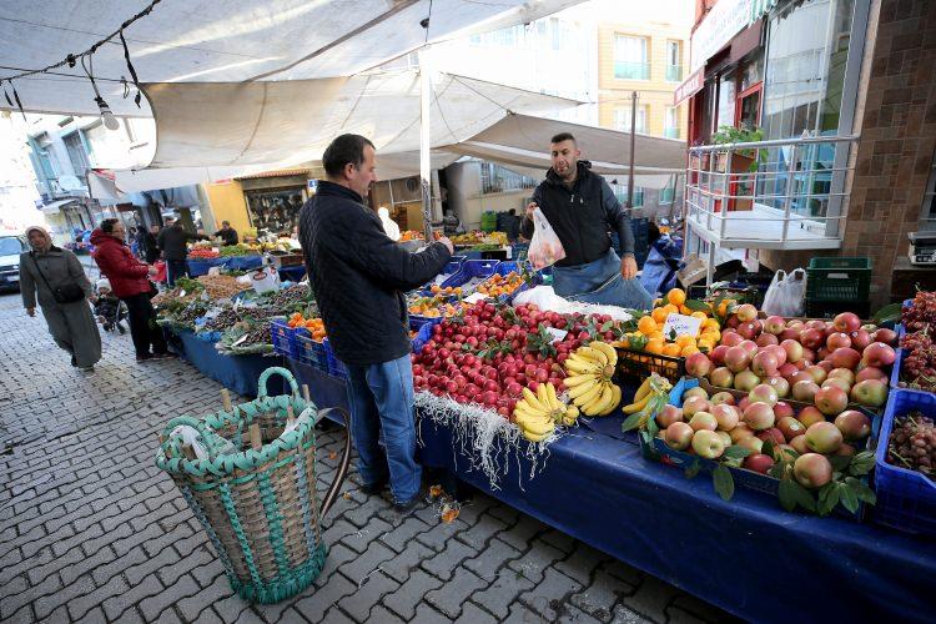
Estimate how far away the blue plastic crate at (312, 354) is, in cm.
392.5
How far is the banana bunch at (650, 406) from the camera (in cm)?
222.4
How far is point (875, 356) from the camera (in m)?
2.080
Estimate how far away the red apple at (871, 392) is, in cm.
195.6
